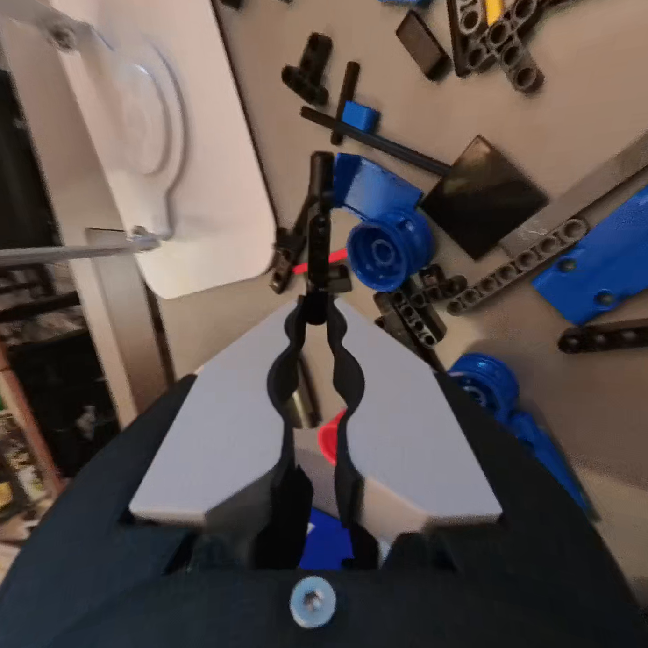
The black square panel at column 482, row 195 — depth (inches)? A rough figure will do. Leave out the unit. 6
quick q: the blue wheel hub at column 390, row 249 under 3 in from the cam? Nope.
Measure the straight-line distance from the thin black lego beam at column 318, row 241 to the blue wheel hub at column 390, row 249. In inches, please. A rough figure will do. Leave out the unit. 2
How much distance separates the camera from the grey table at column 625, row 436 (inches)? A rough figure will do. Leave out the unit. 6
